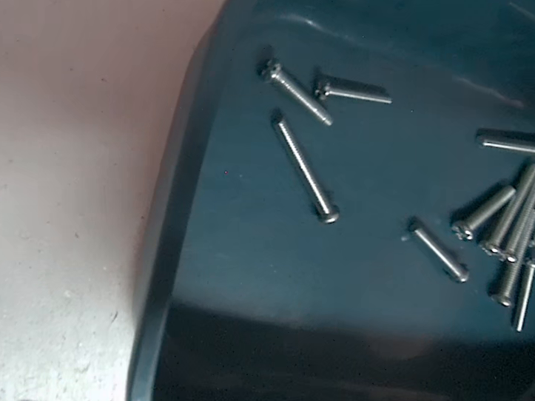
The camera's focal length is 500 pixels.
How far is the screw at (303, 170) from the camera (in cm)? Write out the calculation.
Actual span ~ 4.7 cm
Endpoints: (273, 116), (332, 222)
Span in the image = sqrt((332 - 273)**2 + (222 - 116)**2) = 121 px
Depth = focal length * actual span / span in the image = 500 * 4.7 / 121 = 19.4 cm
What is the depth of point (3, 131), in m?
0.160
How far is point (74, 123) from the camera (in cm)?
16.6
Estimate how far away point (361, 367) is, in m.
0.210
